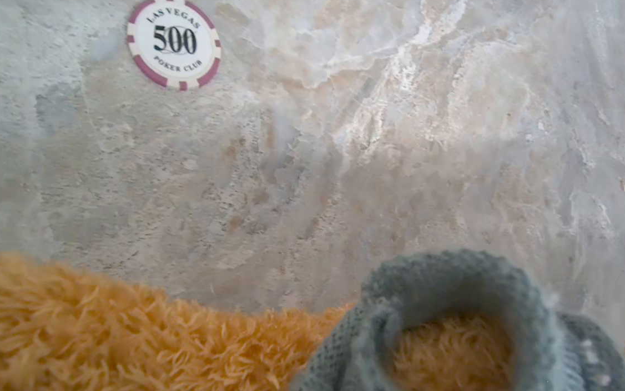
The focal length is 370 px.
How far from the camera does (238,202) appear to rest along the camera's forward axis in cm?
17.4

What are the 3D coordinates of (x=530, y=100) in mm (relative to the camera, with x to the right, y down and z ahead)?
(152, -60, 274)

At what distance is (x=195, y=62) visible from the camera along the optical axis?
17.9cm

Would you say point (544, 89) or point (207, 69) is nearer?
point (207, 69)

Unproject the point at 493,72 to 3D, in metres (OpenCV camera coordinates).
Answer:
(0.120, -0.074, 0.263)

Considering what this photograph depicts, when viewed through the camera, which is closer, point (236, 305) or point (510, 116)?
point (236, 305)

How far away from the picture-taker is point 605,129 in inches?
11.93

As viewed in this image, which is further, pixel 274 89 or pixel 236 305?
pixel 274 89

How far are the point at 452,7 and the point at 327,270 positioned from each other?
18.4 centimetres

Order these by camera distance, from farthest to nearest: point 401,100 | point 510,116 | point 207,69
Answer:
point 510,116, point 401,100, point 207,69

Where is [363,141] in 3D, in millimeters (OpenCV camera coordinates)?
(27, -26, 210)

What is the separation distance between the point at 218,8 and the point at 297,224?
105 mm

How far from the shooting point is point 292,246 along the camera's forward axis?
0.180m

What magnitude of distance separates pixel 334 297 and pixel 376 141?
0.085m

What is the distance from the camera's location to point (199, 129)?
0.175 meters

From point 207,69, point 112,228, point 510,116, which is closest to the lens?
point 112,228

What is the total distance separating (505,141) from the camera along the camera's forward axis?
255mm

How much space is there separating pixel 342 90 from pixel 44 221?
151 mm

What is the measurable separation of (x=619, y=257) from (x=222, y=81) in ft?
1.004

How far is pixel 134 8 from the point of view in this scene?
0.175m

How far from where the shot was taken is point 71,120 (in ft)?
0.507

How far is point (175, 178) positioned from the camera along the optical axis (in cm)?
16.6

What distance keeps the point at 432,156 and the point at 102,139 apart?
6.81 inches
